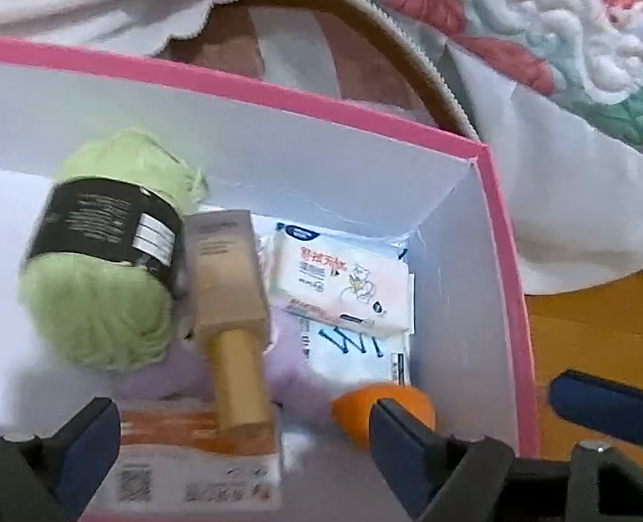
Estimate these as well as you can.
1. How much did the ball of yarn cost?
I can't tell what the yarn cost, as no price can be made out in the photo.
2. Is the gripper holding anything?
No, its jaws are open and there is nothing gripped between them.
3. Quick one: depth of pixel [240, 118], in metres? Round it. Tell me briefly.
0.29 meters.
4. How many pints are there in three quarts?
There are six pints in three quarts.
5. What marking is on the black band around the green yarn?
The black band has pale printed text and a white label with lines on it.
